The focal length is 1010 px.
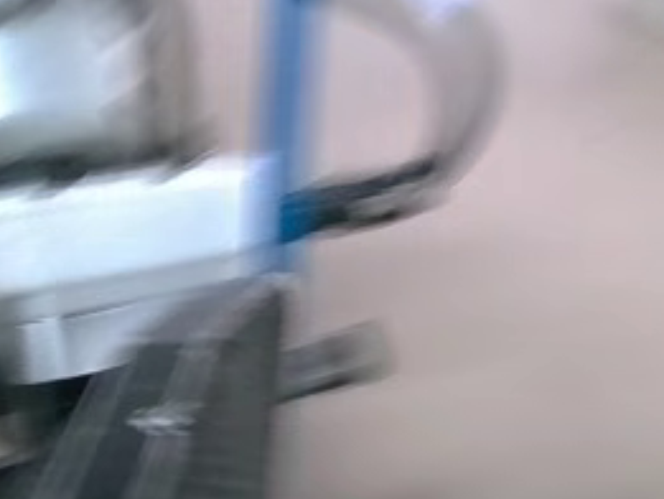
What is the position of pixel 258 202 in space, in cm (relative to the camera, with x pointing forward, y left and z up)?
(19.3, 1.4, 0.9)

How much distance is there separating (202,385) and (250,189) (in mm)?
120

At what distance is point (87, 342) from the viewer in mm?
179

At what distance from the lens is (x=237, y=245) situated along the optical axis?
0.619 feet

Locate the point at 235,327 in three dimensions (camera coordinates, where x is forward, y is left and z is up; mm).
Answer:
(84, 8, -6)

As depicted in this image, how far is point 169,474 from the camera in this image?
0.070 metres

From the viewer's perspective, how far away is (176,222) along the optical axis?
189 mm

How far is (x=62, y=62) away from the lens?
0.222 m

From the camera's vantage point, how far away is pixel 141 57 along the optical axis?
234mm

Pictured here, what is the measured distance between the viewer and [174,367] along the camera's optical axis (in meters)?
0.079

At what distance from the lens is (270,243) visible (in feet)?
0.625

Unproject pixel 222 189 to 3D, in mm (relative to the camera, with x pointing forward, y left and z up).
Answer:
(193, 20, 11)

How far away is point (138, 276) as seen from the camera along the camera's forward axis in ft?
0.600
